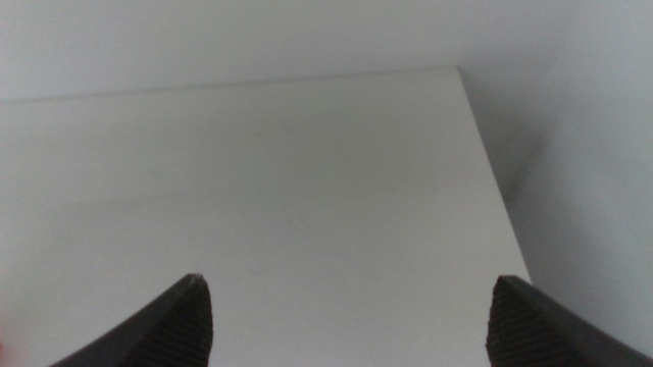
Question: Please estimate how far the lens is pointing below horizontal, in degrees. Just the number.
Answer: 55

